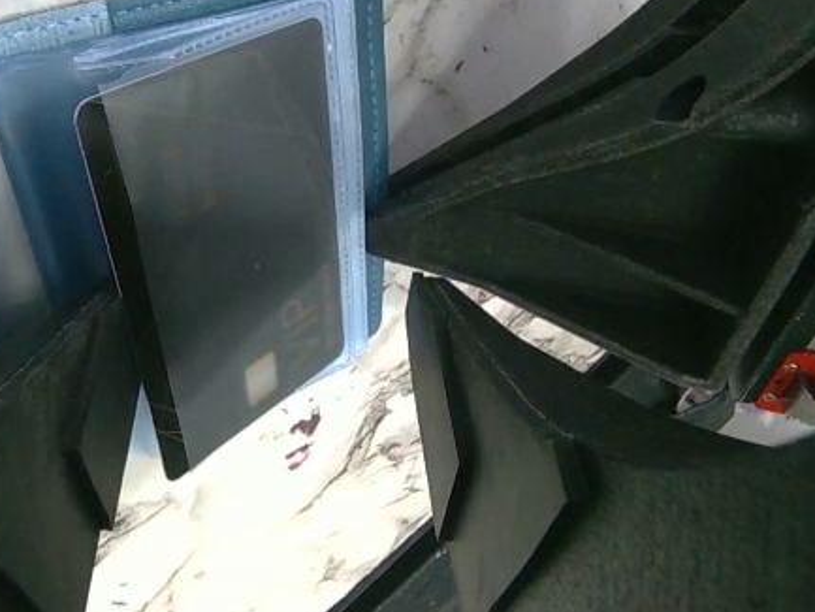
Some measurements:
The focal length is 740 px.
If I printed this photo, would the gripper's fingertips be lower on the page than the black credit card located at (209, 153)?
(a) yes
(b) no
(a) yes
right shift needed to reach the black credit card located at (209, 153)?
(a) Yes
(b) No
(b) No
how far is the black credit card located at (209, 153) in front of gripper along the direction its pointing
1.4 centimetres.
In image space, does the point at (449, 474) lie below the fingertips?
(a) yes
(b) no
(a) yes
